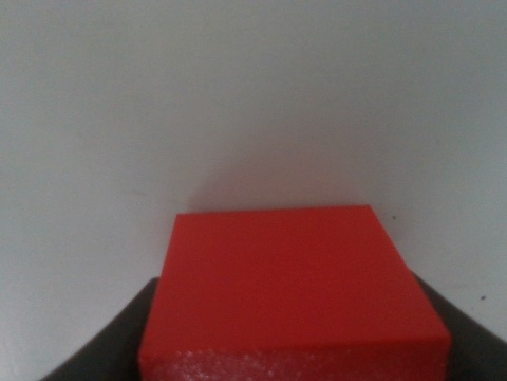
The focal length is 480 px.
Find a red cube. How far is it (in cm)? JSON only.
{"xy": [289, 302], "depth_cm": 8.5}
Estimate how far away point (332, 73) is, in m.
0.11
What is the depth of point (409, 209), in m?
0.12
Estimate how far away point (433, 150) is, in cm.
11.8
